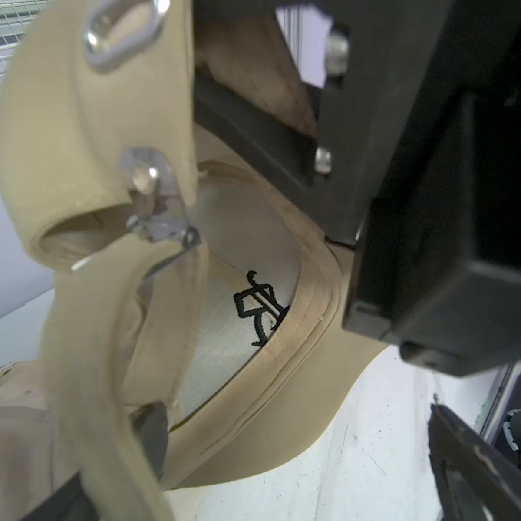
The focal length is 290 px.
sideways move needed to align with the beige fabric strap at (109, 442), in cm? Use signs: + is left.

4.0

